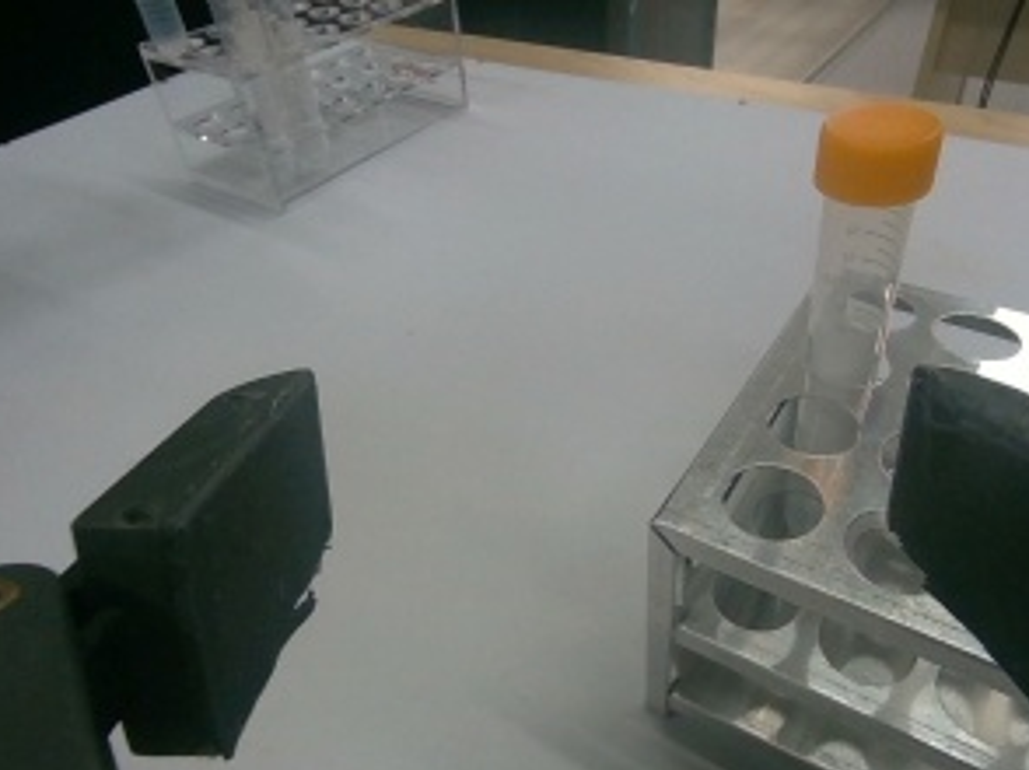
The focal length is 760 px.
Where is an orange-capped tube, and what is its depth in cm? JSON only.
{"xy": [883, 134], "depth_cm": 13.2}
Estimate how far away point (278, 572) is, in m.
0.083
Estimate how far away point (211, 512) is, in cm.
7.0
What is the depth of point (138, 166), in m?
0.448
